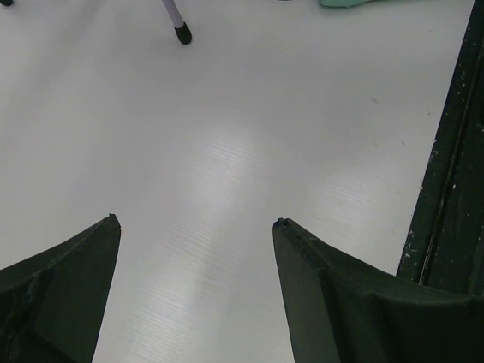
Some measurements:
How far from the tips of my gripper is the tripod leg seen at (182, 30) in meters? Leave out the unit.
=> 0.382
